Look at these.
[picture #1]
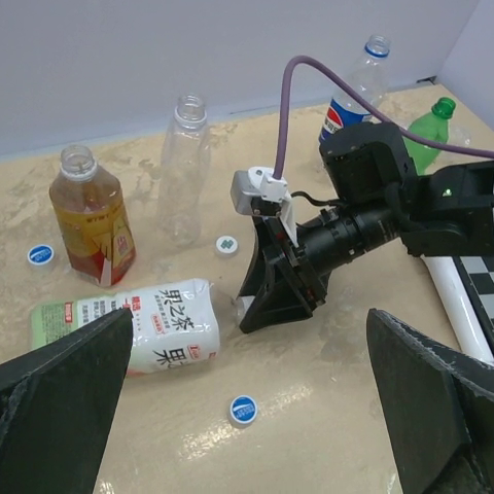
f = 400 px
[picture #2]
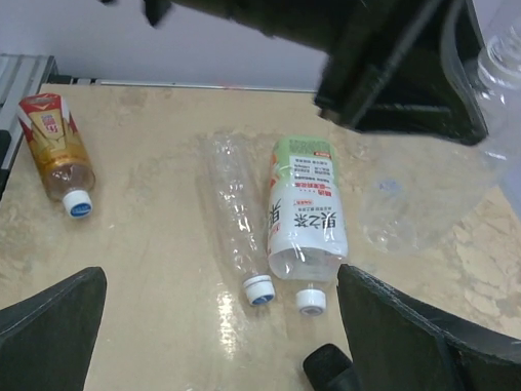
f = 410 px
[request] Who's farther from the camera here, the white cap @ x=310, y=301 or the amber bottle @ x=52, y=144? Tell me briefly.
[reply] Farther: the amber bottle
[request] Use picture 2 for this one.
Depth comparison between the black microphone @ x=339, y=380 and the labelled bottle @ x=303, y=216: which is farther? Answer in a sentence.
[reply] I'd go with the labelled bottle.
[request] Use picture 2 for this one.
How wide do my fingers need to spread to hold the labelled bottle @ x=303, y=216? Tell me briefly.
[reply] About 8.0 cm, judging by the image.
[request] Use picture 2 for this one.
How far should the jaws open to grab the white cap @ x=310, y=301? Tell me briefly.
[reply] About 2.9 cm across.
